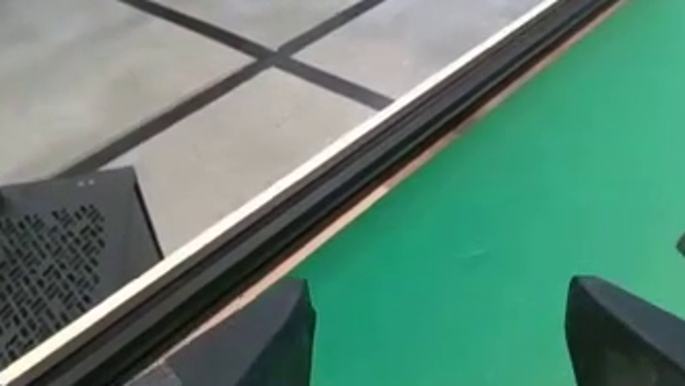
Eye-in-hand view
Q: Which of the spot at <514, 252> and the spot at <574, 77> is the camera farther from?
A: The spot at <574, 77>
Q: Which of the spot at <36, 310> and the spot at <300, 133> is the camera farther from?
A: The spot at <300, 133>
Q: Which of the raised black rail at <393, 145> and the spot at <211, 372> is the camera farther from?
A: The raised black rail at <393, 145>
Q: Which of the spot at <118, 190> and the spot at <182, 277> is the camera farther from?
A: The spot at <118, 190>
